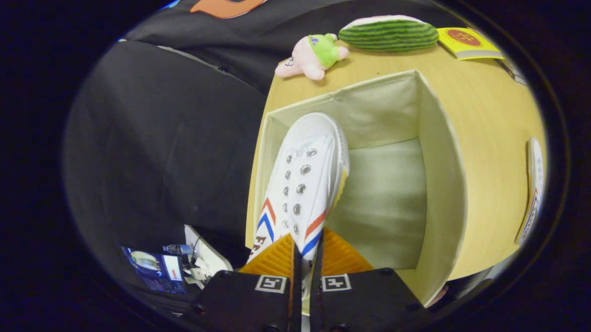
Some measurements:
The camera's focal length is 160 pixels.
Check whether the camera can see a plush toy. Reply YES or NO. YES
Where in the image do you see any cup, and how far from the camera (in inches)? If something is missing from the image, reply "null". null
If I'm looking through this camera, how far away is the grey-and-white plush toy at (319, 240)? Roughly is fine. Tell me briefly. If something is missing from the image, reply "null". null
